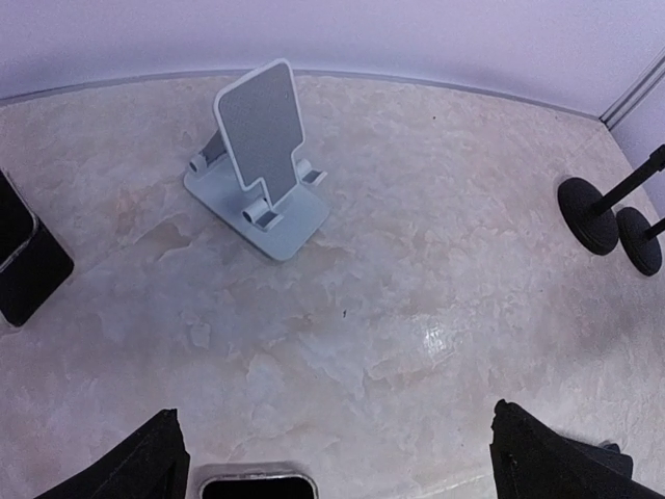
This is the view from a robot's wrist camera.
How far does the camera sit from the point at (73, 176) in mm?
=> That's 257 mm.
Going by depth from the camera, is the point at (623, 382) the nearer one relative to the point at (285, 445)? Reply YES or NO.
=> NO
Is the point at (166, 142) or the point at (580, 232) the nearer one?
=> The point at (166, 142), by the look of it.
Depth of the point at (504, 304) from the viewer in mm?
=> Depth: 307 mm.
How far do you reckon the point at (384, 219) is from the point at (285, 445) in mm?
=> It comes to 197 mm.
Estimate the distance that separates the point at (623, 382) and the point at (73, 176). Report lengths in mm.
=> roughly 594 mm
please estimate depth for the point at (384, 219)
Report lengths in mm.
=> Around 314 mm.
